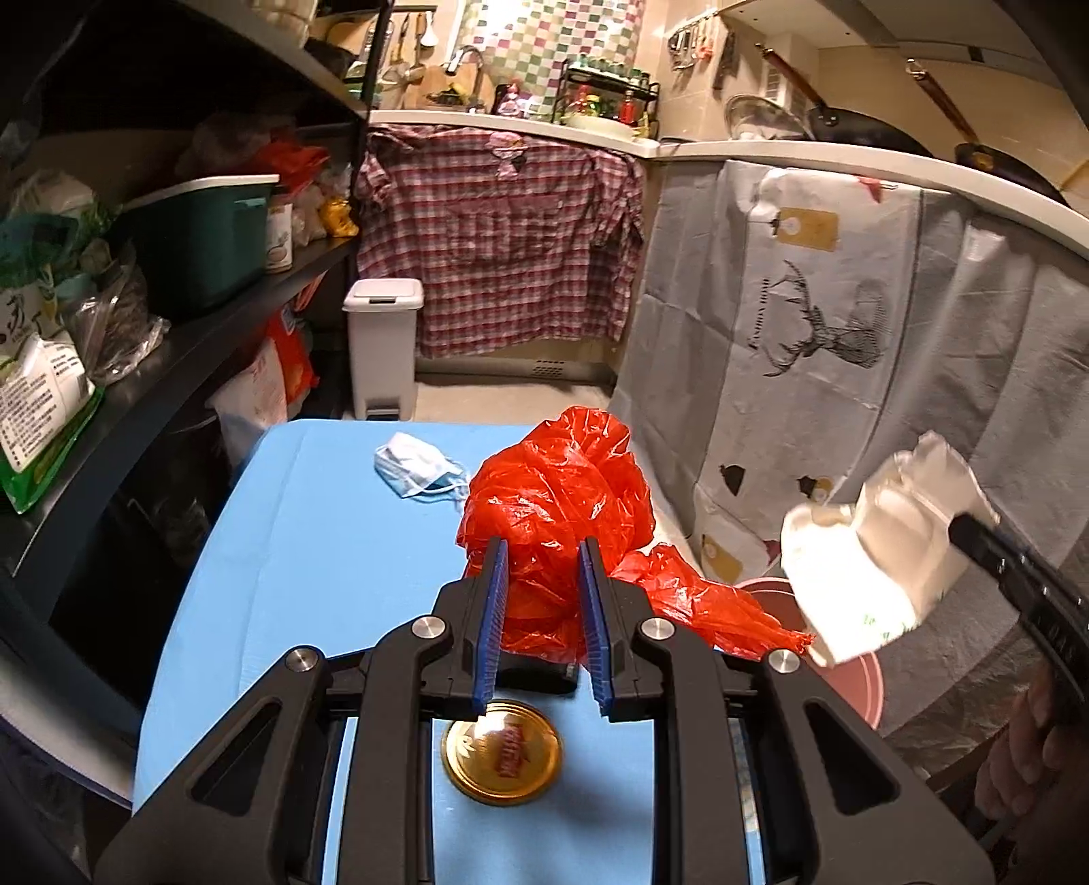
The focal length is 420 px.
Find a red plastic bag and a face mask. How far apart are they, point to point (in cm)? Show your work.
Red plastic bag: pixel (720, 613), depth ≈ 11.4 cm
Face mask: pixel (414, 468), depth ≈ 41.4 cm
Offset across the image ≈ 19.0 cm
Depth offset = 41.4 − 11.4 = 30.0 cm
Distance = √(offset across the image² + depth offset²) = √(19.0² + 30.0²) = 35.5 cm
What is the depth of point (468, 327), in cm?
117.3
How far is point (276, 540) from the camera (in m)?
0.322
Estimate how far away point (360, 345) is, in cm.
92.4
